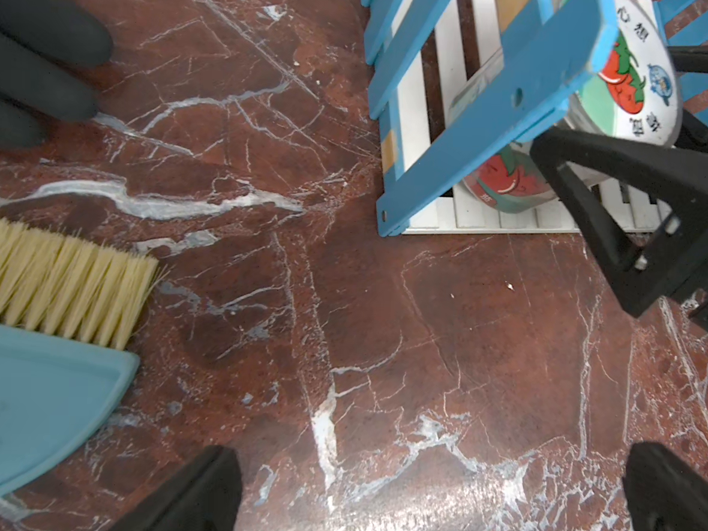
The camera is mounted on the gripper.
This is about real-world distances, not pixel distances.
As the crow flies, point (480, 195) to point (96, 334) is 19.9 centimeters.
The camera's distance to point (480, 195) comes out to 23.4 centimeters.
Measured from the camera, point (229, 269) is 22.0 centimeters away.
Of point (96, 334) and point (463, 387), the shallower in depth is point (96, 334).
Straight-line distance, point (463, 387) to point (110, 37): 24.7 centimeters.
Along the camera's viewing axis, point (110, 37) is 20.9 centimeters out.
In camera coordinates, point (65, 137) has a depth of 21.4 centimeters.
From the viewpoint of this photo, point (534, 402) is 24.8 centimeters away.
